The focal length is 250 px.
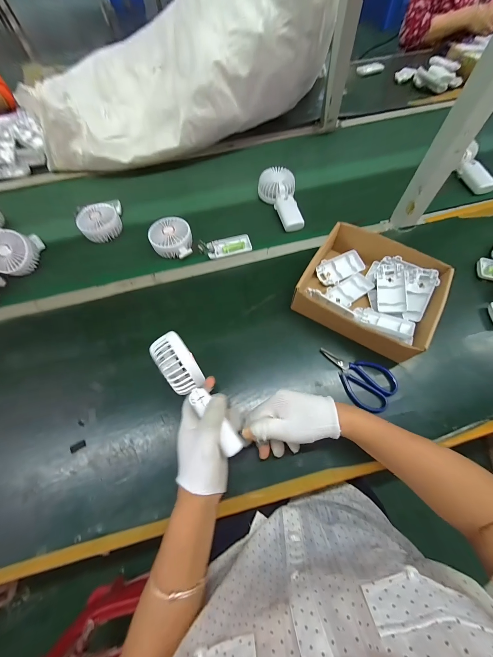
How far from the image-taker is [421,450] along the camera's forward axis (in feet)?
0.968

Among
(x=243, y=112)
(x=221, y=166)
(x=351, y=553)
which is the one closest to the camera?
(x=351, y=553)

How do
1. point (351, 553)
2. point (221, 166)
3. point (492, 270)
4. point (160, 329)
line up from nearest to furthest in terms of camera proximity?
point (351, 553) → point (160, 329) → point (492, 270) → point (221, 166)

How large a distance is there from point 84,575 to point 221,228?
4.297 feet

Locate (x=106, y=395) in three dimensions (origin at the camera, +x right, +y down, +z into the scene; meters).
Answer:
(-0.232, 0.112, 0.414)

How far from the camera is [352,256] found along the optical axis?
0.490m

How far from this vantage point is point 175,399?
15.86 inches

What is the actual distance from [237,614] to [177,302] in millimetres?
417

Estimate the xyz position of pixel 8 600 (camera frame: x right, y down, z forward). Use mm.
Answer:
(-756, 864, 790)

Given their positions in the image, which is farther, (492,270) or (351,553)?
(492,270)

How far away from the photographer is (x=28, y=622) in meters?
0.810

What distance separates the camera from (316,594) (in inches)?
9.43

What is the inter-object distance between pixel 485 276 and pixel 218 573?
0.674m

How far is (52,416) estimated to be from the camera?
0.402m

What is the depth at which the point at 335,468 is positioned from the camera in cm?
35.9

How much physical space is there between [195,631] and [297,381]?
30.8 centimetres

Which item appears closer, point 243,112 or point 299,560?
point 299,560

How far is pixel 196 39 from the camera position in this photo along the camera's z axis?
0.604 m

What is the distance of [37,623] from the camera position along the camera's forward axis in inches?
32.31

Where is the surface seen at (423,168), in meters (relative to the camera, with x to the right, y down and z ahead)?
(0.312, -0.283, 0.439)

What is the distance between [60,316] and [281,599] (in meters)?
0.527

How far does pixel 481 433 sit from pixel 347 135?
0.791 meters
